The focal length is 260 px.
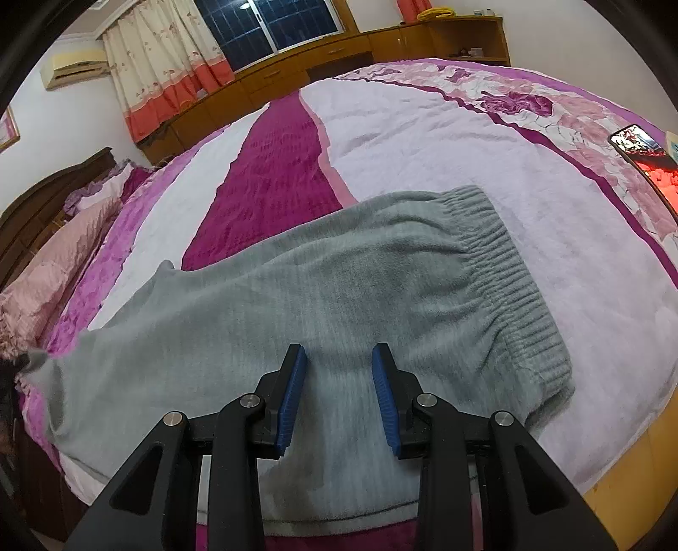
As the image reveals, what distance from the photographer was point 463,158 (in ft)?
0.600

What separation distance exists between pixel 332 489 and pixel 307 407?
0.039 m

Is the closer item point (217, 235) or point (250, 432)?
point (250, 432)

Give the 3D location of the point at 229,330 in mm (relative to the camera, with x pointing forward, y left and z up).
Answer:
(139, 63, -26)

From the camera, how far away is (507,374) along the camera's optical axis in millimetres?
81

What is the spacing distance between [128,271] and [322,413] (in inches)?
17.18

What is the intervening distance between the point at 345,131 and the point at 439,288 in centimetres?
28.8

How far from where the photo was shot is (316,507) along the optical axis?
0.253ft

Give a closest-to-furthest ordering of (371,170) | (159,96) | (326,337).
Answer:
(326,337) → (371,170) → (159,96)

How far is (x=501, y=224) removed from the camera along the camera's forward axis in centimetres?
10.8

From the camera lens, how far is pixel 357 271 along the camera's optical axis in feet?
0.425

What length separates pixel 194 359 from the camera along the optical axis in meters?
0.137

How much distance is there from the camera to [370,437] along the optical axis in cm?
9.1

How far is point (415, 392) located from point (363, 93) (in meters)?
0.580

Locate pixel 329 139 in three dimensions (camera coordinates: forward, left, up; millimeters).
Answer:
(306, 13, 191)

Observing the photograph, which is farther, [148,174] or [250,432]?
[148,174]

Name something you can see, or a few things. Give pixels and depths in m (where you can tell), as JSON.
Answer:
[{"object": "stretchy waistband", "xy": [509, 271], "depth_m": 0.098}, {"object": "gray pants", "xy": [297, 297], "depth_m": 0.137}, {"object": "bed", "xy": [424, 140], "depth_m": 0.224}, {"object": "phone", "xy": [640, 148]}]

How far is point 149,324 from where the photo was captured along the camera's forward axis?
16.6 cm
